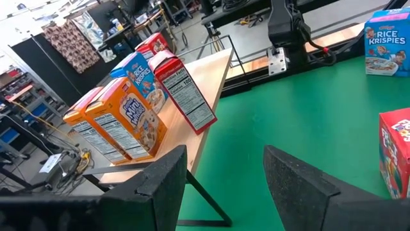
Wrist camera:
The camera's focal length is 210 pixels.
### To center the gripper on the blue box seen at (142, 76), go left or right?
a) right
b) left
b

### Determine the axial distance between the fingertips and the blue box seen at (142, 76).
a) 348 millimeters
b) 539 millimeters
c) 225 millimeters
a

